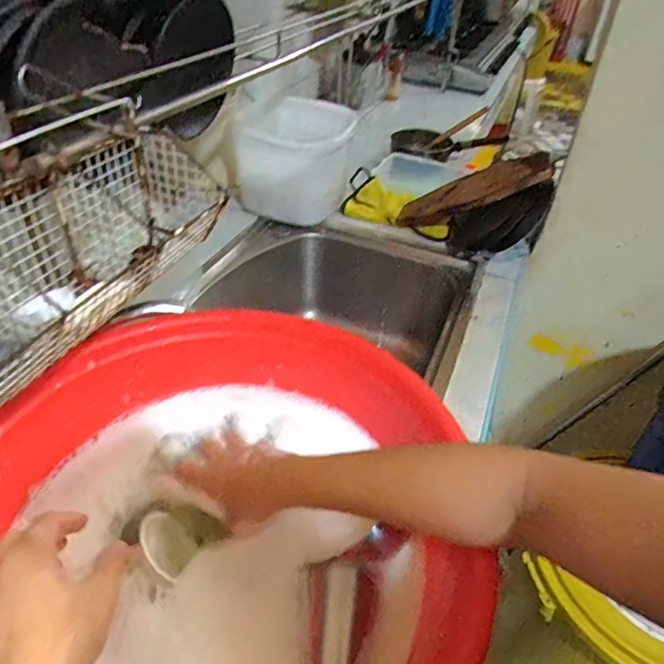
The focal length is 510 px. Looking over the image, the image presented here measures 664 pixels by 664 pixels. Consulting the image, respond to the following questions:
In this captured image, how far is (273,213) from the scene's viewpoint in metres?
1.056

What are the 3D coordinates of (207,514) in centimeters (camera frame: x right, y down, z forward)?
(-11.7, 17.2, 48.2)

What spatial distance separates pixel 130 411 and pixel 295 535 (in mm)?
227

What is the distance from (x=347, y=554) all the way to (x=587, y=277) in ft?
3.492

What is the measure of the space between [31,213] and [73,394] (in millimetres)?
176

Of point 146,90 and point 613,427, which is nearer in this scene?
point 146,90

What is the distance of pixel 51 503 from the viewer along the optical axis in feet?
1.572

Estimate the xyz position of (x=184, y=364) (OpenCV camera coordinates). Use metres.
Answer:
(-0.168, 0.037, 0.583)

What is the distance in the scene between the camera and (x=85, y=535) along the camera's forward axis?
461mm

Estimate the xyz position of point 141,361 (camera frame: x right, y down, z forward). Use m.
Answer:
(-0.206, 0.032, 0.555)

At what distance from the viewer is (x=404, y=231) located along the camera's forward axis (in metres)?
1.056

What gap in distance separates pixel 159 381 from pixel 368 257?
23.24 inches

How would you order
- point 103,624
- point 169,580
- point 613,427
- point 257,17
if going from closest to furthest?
1. point 103,624
2. point 169,580
3. point 257,17
4. point 613,427

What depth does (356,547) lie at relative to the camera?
0.440 metres

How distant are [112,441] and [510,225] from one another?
2.784ft

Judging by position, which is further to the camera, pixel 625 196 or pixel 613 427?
pixel 613 427

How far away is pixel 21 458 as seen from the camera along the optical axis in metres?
0.467

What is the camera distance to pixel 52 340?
39.3cm

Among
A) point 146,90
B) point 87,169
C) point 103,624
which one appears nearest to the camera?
point 103,624

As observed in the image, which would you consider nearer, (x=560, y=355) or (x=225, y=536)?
(x=225, y=536)

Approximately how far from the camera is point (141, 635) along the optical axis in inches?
16.09

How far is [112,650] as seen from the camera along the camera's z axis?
0.395 metres

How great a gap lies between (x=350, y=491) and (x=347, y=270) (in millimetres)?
726
